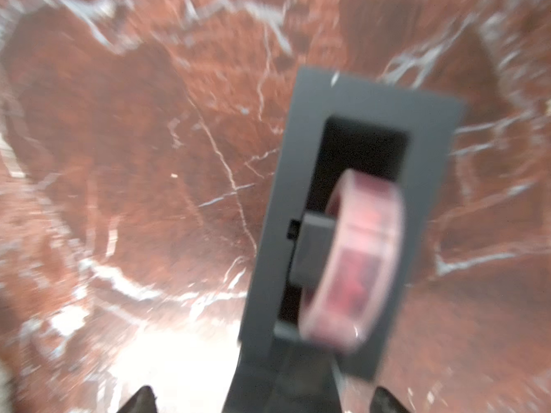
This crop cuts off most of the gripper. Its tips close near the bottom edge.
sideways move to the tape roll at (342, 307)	19 millimetres to the right
